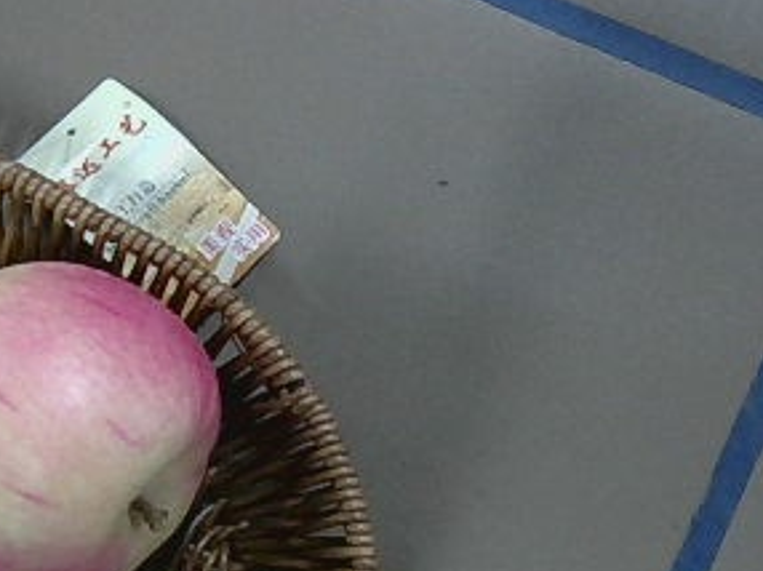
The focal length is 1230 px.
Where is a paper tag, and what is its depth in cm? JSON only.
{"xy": [113, 148], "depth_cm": 35.9}
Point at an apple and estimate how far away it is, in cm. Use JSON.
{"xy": [54, 401], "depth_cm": 27.4}
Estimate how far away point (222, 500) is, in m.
0.347
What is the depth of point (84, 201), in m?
0.320
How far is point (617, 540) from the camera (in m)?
0.349
